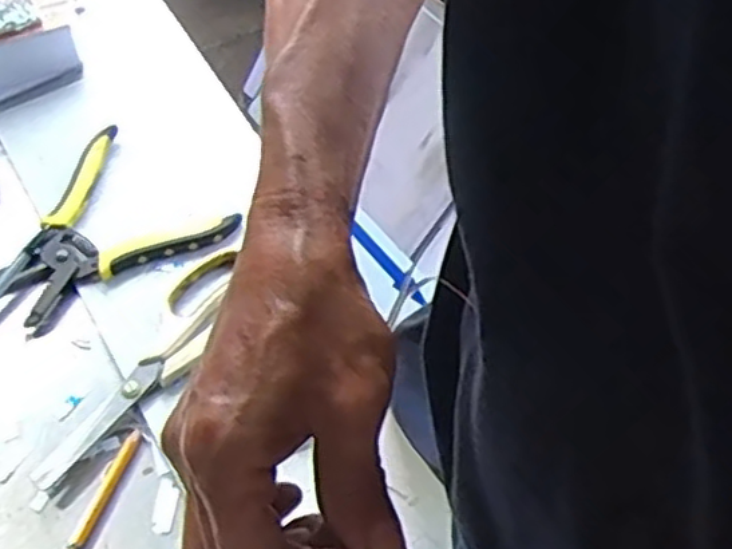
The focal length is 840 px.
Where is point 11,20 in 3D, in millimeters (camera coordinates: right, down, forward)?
(-286, -204, 647)

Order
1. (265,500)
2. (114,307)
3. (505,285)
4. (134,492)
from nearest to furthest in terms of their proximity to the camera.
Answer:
1. (265,500)
2. (505,285)
3. (134,492)
4. (114,307)

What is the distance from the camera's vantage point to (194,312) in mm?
530

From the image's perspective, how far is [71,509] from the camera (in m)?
0.468

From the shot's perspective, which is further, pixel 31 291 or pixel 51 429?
pixel 31 291

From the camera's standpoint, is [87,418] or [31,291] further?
[31,291]

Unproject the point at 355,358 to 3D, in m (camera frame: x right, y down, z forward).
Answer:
(-0.004, 0.027, 0.273)

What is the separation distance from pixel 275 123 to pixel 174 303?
0.251 meters

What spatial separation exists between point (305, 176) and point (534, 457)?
0.408ft

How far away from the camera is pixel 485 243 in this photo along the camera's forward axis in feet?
0.991

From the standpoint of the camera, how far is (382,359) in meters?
0.277

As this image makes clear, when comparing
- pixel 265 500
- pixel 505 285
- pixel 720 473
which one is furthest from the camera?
pixel 505 285

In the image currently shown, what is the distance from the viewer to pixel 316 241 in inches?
11.15

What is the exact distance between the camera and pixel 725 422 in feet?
0.777

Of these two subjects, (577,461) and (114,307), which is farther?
(114,307)

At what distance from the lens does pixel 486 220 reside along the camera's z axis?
301mm

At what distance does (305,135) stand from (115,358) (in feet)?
0.890

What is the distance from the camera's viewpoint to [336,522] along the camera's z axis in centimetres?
28.7

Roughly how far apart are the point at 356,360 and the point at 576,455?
0.076 meters

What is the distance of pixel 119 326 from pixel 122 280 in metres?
0.034

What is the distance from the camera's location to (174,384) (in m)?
0.507

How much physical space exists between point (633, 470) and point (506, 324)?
6.1cm

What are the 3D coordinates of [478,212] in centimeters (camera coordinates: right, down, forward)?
(4.0, -2.3, 30.7)
